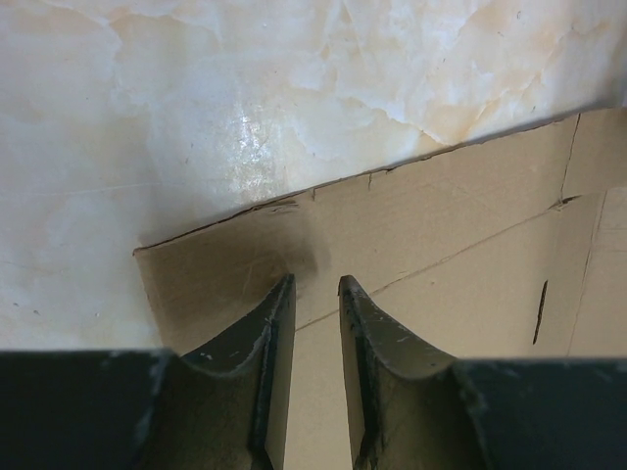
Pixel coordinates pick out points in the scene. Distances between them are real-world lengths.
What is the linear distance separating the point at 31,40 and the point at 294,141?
0.076m

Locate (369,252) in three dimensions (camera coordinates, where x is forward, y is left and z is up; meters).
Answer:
(0.173, -0.023, -0.007)

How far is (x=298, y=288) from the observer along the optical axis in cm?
15.8

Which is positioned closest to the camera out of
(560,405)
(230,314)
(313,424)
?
(560,405)

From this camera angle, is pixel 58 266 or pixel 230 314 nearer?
pixel 58 266

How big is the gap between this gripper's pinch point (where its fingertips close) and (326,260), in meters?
0.015

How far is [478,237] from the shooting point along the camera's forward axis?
0.703 feet

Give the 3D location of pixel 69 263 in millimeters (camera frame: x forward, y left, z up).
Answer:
(110, 73, -8)

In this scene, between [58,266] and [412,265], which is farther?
[412,265]

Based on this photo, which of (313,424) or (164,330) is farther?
(313,424)

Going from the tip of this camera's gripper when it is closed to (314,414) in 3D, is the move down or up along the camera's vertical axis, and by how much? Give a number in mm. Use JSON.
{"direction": "down", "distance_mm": 70}

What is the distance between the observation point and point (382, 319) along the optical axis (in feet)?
0.328

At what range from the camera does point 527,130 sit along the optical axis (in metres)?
0.208

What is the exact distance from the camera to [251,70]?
0.120 m

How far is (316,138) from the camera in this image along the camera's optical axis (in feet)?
0.461

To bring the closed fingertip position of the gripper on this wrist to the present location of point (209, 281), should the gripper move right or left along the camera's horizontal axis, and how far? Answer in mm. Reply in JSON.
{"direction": "left", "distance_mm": 40}

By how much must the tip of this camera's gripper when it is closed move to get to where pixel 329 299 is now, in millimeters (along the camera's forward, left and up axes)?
(20, -4, -9)

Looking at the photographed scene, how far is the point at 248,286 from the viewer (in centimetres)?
14.5

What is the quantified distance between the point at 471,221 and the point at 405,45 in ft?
0.331

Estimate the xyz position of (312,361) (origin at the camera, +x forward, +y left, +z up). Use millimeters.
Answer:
(176, 3, -58)

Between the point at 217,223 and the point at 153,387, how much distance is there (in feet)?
0.333

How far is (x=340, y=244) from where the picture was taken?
0.533 ft

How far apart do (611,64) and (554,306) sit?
6.96 inches

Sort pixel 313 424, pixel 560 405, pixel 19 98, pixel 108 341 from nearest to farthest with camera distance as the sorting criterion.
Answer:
pixel 560 405 → pixel 19 98 → pixel 108 341 → pixel 313 424

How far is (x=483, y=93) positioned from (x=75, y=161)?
0.170 m

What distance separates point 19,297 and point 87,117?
0.178 ft

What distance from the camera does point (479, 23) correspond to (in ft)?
0.540
